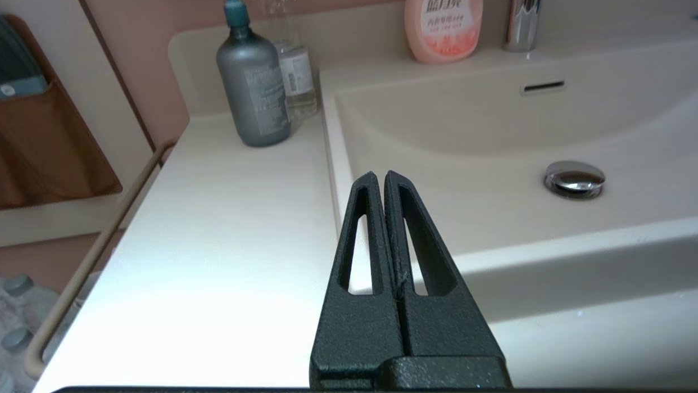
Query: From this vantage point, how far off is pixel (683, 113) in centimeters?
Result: 50.6
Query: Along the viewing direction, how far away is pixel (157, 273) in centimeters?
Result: 32.4
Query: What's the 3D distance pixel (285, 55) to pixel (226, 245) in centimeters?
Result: 28.7
